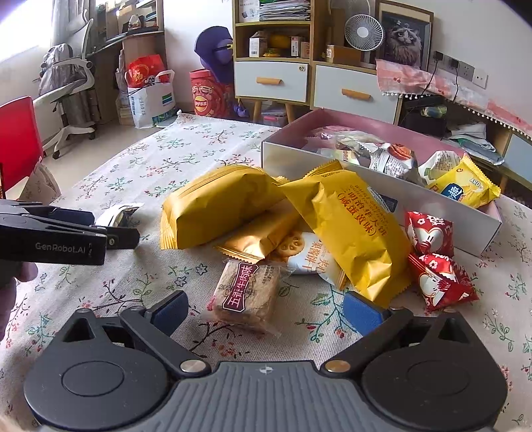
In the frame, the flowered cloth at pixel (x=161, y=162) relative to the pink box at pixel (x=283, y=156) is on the left.
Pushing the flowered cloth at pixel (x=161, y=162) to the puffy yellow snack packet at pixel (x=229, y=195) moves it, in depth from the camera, closer
